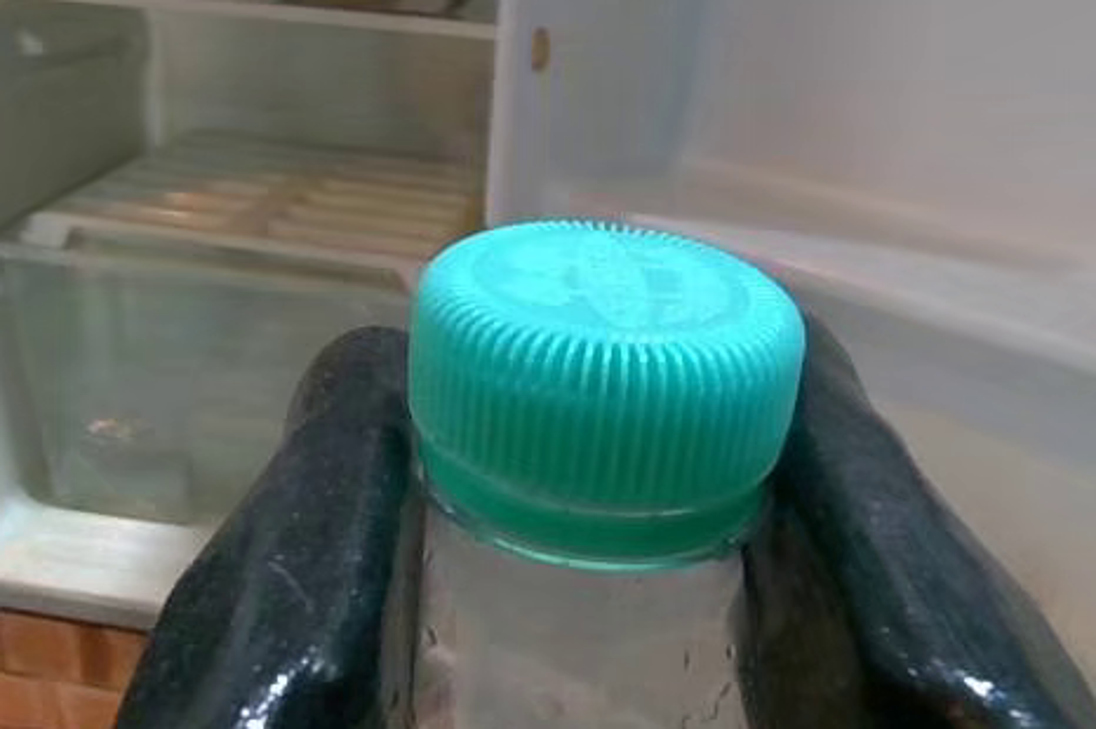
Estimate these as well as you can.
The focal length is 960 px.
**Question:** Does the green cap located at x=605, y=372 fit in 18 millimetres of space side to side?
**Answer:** nope

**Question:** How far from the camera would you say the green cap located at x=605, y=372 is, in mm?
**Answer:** Estimated at 63 millimetres.

